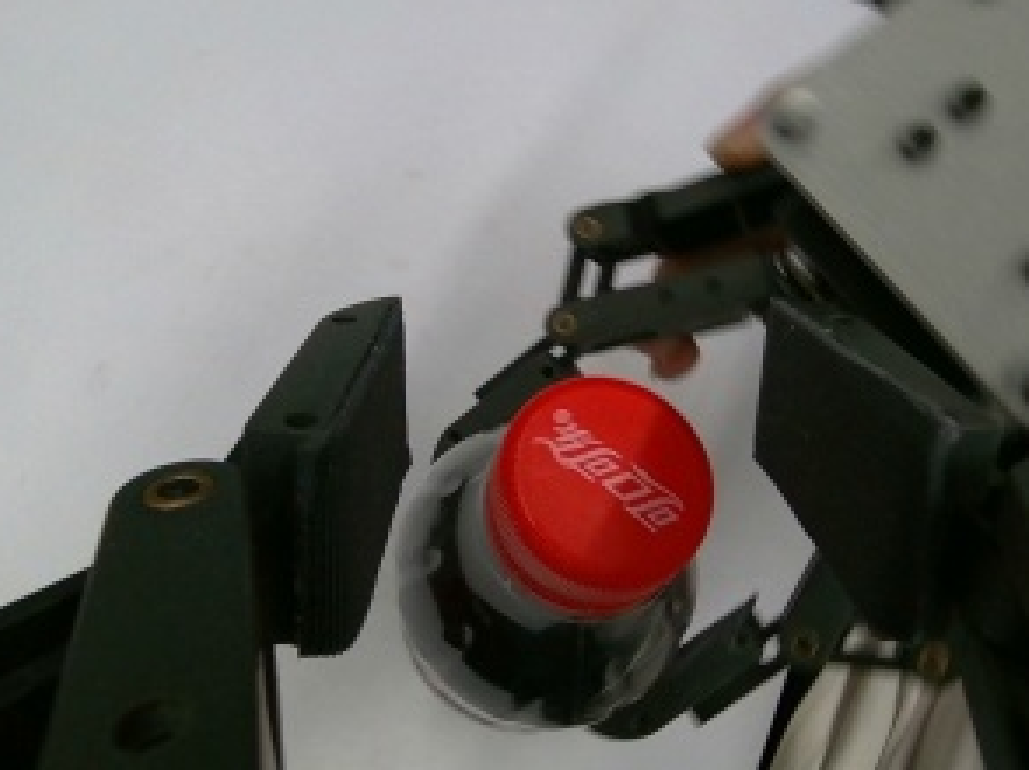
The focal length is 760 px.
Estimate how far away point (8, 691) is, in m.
0.07
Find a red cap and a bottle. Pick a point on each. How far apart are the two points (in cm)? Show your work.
Red cap: pixel (600, 484), depth ≈ 10.0 cm
Bottle: pixel (558, 516), depth ≈ 9.7 cm
Offset in the image plane ≈ 0.7 cm
Depth offset = 10.0 − 9.7 = 0.3 cm
Straight-line distance = √(offset in the image plane² + depth offset²) = √(0.7² + 0.3²) = 0.8 cm
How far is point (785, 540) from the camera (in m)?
0.30
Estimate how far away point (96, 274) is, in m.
0.30
